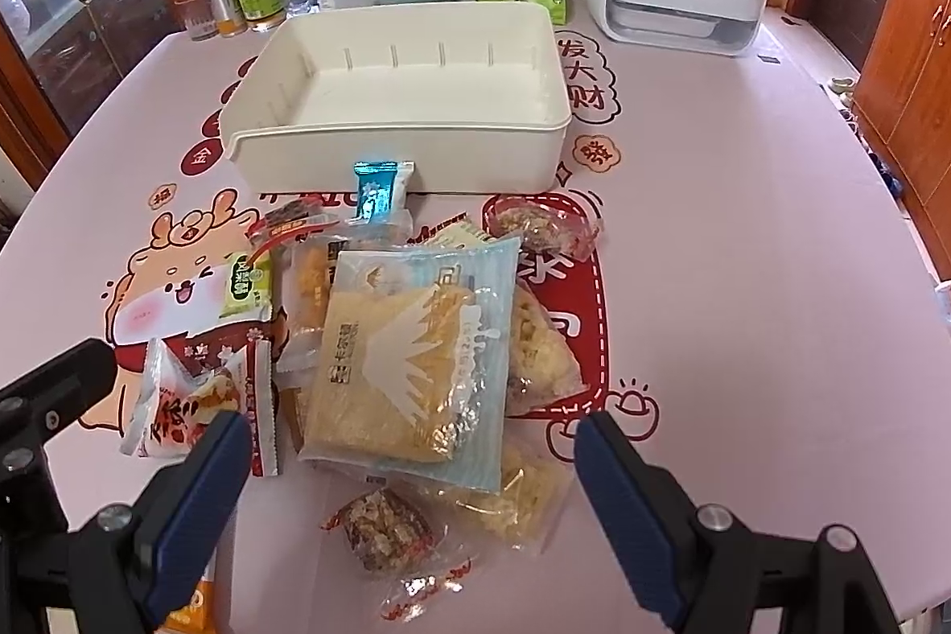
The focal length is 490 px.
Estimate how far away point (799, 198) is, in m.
0.392
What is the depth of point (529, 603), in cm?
24.7
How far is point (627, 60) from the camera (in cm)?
54.6
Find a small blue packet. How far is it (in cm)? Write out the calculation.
Pixel: (381, 181)
Edges: (357, 191), (405, 190)
Span in the image = √((405 - 357)² + (191 - 190)²) = 48 px
True span ≈ 4.1 cm
Distance = focal length · true span / span in the image = 490 · 4.1 / 48 = 41.9 cm
